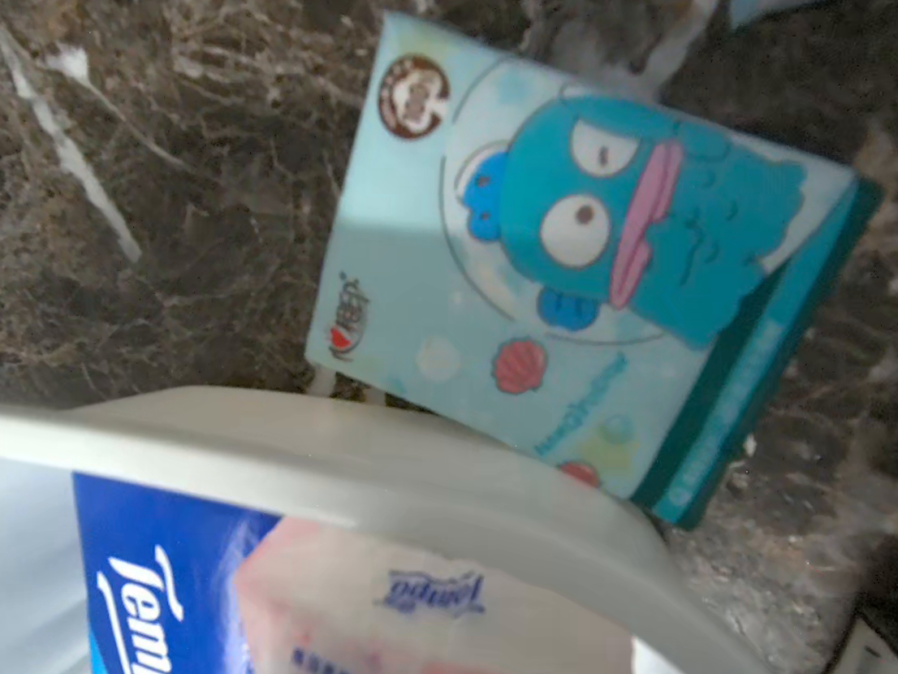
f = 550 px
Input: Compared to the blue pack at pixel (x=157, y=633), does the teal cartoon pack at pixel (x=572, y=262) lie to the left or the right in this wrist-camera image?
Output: right
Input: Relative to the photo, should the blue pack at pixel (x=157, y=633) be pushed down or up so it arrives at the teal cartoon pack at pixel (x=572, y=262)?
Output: up
